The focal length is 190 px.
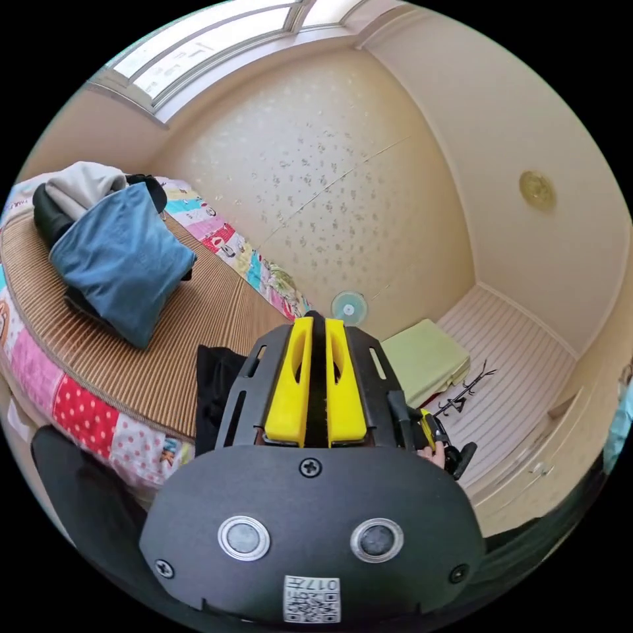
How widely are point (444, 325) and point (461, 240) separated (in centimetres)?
141.3

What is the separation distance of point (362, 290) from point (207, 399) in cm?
215.3

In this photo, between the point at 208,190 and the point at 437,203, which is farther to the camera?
the point at 437,203

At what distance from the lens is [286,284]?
5.545 feet

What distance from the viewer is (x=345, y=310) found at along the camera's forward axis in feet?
6.79

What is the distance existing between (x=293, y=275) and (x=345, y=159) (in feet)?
4.51

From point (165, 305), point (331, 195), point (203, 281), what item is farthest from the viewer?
point (331, 195)

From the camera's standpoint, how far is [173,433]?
26.6 cm

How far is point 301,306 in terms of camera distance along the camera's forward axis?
5.835ft

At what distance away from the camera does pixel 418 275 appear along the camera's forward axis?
2.31 metres

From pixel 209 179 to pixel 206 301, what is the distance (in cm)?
154.6

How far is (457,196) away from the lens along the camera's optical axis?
1.74 m

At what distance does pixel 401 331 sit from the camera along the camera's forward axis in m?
2.82

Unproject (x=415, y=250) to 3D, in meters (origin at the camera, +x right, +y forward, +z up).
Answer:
(1.235, 2.099, 0.932)

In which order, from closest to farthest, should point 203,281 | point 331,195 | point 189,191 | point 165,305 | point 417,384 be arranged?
point 165,305
point 203,281
point 189,191
point 331,195
point 417,384

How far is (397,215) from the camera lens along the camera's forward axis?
1.82 meters

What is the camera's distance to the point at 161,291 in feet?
1.18

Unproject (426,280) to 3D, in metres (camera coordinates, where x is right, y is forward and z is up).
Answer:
(1.536, 2.381, 0.618)

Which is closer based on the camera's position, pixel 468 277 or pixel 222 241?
pixel 222 241

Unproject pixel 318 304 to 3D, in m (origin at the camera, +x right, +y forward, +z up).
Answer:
(-0.019, 2.277, 0.229)

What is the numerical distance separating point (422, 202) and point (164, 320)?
2.59m

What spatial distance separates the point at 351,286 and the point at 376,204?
1005 millimetres

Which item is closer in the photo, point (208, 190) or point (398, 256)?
point (208, 190)
